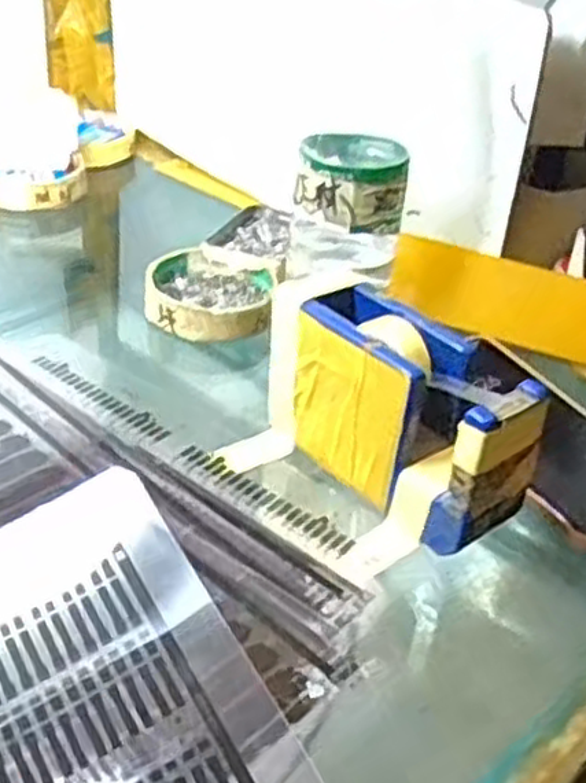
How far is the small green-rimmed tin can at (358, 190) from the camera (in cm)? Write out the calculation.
Edge pixels: (295, 184), (407, 184)
Physical size ≈ 6.5 cm
Apparent size = 407 - 295 = 112 px
Focal length ≈ 910 px
Distance from the camera = focal length * physical size / apparent size = 910 * 6.5 / 112 = 52.8 cm
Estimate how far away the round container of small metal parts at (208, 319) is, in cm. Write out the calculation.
Edge pixels: (144, 284), (277, 284)
Physical size ≈ 8.4 cm
Apparent size = 277 - 144 = 133 px
Distance from the camera = focal length * physical size / apparent size = 910 * 8.4 / 133 = 57.5 cm
